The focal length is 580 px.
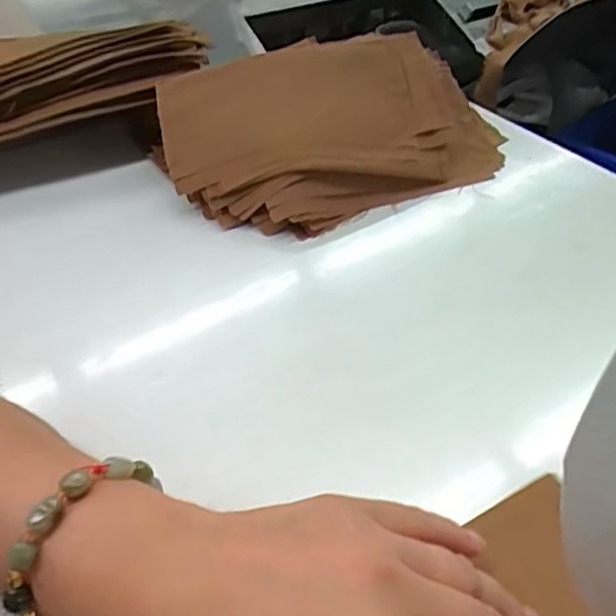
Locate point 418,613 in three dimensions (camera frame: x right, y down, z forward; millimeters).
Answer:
(35, 96, 183)

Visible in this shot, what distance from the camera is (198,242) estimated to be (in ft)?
1.49

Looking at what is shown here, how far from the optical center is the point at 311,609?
0.18m

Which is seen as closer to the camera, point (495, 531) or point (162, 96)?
point (495, 531)

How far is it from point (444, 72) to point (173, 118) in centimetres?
24.8

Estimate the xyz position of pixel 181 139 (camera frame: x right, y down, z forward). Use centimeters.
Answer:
(-10.0, -13.4, 46.0)

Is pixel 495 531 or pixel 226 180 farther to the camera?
pixel 226 180

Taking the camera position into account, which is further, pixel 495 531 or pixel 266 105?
pixel 266 105

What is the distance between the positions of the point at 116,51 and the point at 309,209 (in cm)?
22.3

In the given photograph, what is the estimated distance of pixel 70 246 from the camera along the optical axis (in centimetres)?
46.8

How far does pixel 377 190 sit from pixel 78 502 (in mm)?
324

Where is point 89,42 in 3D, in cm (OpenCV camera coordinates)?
(-18.5, -22.4, 49.0)

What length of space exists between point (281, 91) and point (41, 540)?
0.36m

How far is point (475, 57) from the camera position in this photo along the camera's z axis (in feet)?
3.08

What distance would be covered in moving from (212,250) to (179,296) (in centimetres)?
6.2

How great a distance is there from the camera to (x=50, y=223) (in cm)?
46.0

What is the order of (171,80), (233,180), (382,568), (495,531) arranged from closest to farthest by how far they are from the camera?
(382,568) → (495,531) → (233,180) → (171,80)

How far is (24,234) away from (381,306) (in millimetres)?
302

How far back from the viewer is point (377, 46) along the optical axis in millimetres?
497

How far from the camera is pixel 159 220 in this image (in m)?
0.46

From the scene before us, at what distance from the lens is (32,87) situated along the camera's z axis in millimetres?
473

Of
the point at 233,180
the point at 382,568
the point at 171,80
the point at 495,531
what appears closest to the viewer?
the point at 382,568

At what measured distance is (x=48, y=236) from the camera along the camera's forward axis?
46.2 cm
